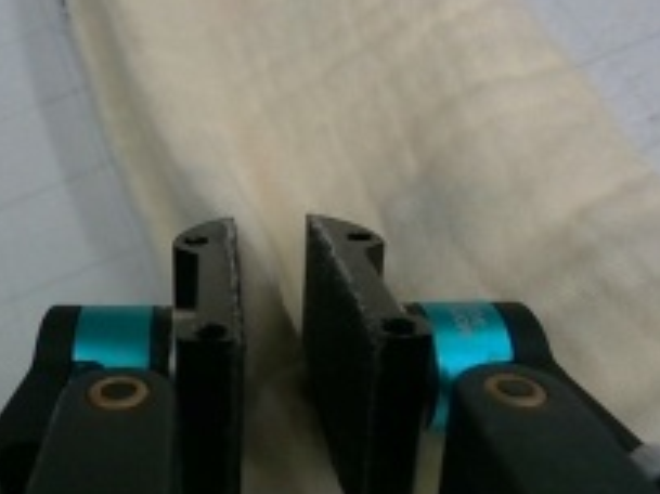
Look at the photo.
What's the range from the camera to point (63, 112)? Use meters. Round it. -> 0.13 metres.
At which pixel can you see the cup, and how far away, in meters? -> Cup not visible.
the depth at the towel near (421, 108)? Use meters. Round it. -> 0.14 metres.
